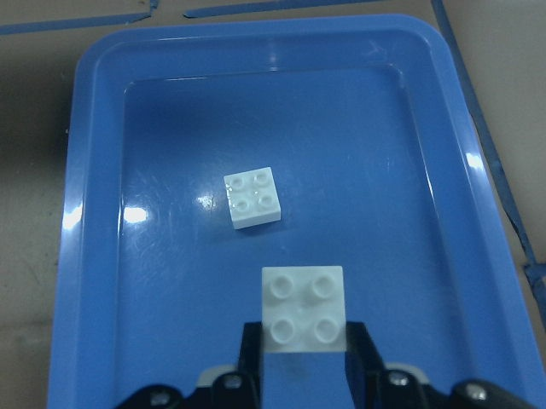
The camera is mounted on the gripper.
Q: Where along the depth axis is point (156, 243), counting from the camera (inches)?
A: 10.4 inches.
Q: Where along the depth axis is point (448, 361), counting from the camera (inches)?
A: 9.6 inches.
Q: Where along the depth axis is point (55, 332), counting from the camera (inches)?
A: 8.5 inches.
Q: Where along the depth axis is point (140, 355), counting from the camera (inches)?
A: 9.5 inches.
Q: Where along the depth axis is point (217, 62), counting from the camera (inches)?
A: 12.0 inches.
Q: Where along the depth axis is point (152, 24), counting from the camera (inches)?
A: 13.0 inches.
